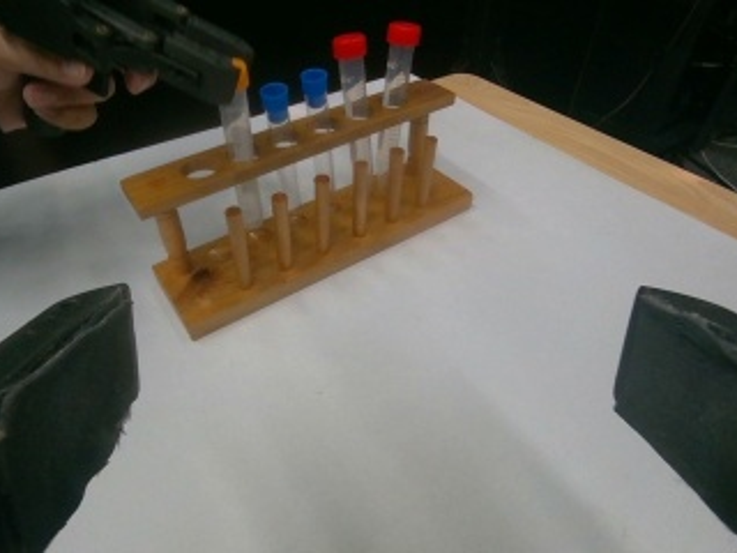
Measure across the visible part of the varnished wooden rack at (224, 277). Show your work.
Actual size ≈ 19.4 cm
Edges: (169, 254), (434, 154)
Size in the image = sqrt((434 - 169)^2 + (254 - 154)^2) = 283 px
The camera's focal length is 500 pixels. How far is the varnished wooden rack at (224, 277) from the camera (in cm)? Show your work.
Depth = focal length * actual size / size in the image = 500 * 19.4 / 283 = 34.3 cm
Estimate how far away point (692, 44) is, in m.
1.264
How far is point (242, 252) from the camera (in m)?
0.308
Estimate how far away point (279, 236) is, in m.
0.318
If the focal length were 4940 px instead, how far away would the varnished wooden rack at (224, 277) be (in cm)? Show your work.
Depth = focal length * actual size / size in the image = 4940 * 19.4 / 283 = 338.6 cm
